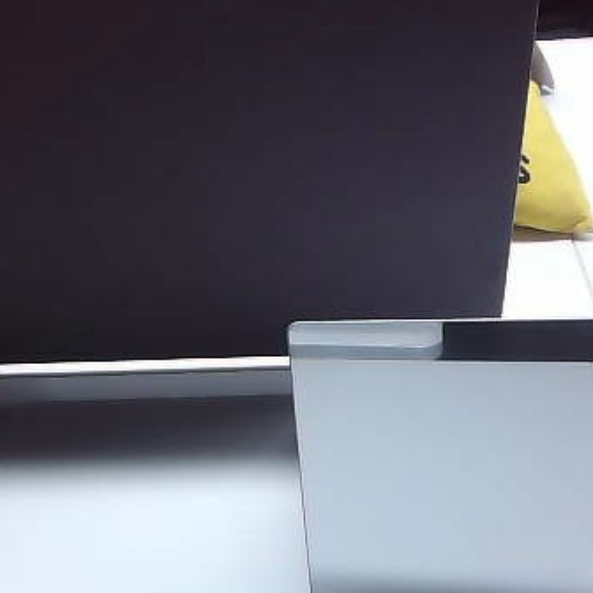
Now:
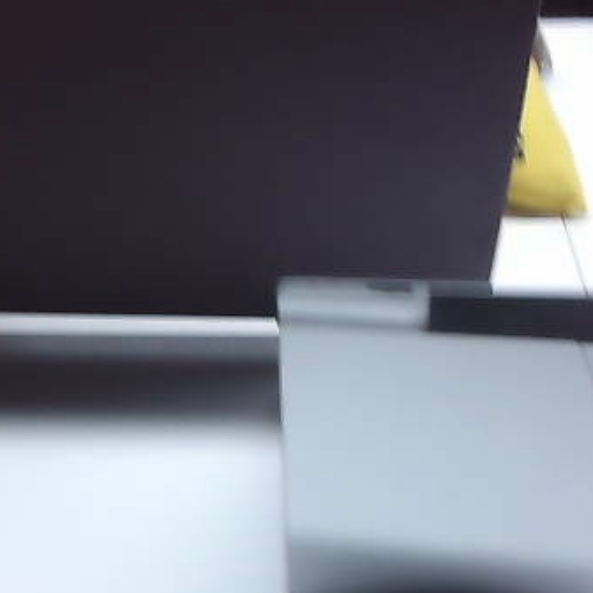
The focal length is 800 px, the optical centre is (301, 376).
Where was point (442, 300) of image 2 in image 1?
[454, 327]
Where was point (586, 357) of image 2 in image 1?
out of view
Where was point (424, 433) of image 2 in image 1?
[442, 466]
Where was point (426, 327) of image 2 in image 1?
[439, 356]
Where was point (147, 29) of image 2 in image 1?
[149, 78]
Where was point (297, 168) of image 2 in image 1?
[302, 206]
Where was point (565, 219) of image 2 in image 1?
[574, 237]
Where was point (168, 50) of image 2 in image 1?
[170, 98]
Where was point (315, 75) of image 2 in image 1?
[316, 114]
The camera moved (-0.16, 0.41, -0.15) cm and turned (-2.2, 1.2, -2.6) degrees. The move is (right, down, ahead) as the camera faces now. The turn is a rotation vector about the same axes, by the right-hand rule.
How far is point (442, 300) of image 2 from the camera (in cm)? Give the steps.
Match in image 1: (454, 327)
Lens distortion: small
Corrected for the turn = (454, 327) rotated by (2.2, -1.2, 2.6) degrees = (440, 303)
Parallax in y = 303 - 300 = 3 px, too small to triangulate
Depth ≈ 36.1 cm
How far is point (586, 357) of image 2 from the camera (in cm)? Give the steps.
Match in image 1: out of view, so can't triangulate
Depth ≈ 37.1 cm
